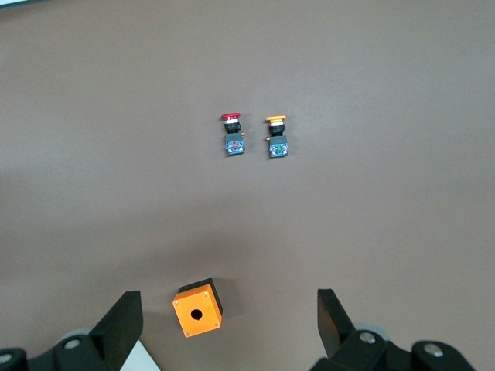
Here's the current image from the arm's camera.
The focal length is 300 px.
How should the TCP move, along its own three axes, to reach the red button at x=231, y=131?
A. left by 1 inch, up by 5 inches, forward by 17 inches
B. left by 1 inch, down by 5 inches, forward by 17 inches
A.
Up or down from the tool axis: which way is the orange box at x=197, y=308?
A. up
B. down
B.
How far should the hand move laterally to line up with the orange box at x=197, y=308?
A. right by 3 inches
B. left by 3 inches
B.
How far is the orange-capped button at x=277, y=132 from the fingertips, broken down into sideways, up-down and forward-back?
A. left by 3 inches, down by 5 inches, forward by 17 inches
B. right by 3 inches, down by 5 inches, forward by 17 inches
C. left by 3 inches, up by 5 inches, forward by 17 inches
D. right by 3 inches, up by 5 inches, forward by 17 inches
D.
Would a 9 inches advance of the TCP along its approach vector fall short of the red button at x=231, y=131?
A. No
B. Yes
B.
